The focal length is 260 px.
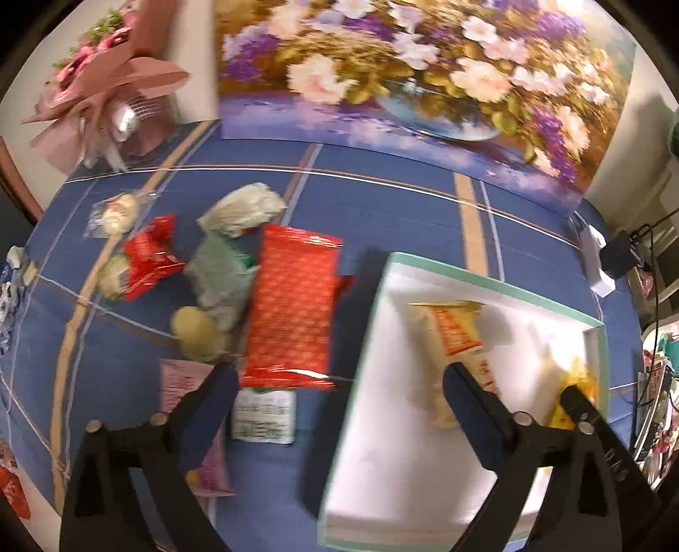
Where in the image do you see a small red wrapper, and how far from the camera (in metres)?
[147,258], 0.187 metres

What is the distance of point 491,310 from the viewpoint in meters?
0.222

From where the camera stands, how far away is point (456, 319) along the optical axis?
0.575 ft

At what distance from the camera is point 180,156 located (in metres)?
0.319

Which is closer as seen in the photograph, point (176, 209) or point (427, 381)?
point (427, 381)

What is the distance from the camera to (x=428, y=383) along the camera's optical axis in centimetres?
19.2

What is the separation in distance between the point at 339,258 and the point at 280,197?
0.106 metres

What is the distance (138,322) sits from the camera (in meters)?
0.201

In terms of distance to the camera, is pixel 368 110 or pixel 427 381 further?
pixel 368 110

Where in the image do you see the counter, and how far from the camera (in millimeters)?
(382, 203), 277 millimeters

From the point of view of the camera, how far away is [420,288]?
228 millimetres

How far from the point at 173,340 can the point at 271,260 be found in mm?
121

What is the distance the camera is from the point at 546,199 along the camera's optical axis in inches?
11.70

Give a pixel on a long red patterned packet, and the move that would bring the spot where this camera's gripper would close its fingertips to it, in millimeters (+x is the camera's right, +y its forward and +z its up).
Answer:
(292,305), offset (-31, 47, 25)

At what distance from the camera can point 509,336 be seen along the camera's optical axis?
212 mm

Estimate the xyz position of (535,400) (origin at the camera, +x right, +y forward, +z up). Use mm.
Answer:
(193, 183, -107)

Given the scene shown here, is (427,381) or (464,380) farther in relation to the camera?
(427,381)

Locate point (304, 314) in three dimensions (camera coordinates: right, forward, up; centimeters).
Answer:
(-2.3, 17.8, -1.6)

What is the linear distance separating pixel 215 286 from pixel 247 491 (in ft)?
0.543

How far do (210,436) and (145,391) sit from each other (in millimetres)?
166
